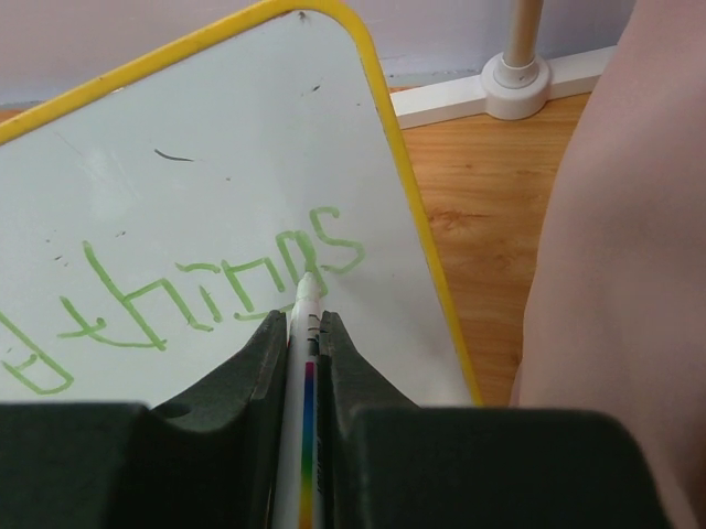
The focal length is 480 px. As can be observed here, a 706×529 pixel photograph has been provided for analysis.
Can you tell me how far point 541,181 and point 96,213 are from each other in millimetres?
333

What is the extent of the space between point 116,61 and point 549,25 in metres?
0.438

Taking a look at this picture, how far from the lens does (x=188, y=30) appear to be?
0.459 metres

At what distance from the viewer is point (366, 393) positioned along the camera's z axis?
0.277 feet

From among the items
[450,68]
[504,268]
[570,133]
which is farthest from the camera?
[450,68]

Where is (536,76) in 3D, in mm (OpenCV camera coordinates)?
(149, -154, 394)

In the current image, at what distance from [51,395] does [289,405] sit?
15.9 centimetres

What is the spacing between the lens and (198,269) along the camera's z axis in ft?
0.626

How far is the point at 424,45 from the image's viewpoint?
1.448 ft

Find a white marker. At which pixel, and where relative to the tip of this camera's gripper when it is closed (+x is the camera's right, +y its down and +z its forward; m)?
(306, 299), offset (-0.001, -0.007, 0.009)

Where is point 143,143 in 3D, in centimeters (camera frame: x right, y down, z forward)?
(-7.4, -4.3, 16.4)

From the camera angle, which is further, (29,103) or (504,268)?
(29,103)

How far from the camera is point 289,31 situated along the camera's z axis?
155 mm

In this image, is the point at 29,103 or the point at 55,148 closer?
the point at 55,148

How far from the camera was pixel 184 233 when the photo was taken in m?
0.182

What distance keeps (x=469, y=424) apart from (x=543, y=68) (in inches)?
16.83

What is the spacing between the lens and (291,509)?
0.273ft

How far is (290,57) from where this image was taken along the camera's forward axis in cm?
15.9
